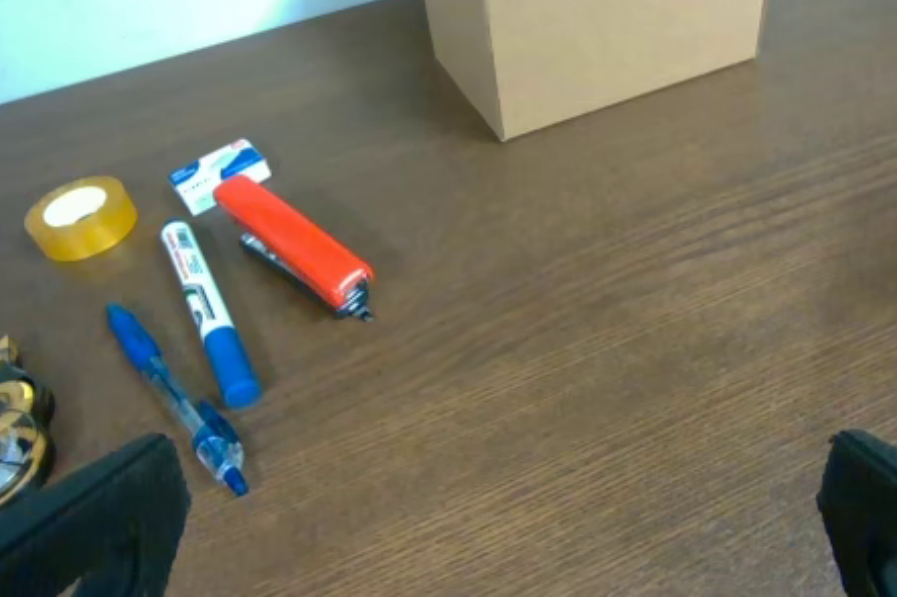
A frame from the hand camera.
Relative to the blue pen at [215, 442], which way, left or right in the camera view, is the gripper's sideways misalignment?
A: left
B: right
B
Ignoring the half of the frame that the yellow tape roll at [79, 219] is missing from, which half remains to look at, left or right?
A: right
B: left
B
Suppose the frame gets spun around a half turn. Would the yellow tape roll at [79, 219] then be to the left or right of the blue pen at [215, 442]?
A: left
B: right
B
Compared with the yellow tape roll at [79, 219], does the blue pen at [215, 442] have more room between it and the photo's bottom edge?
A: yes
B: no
B
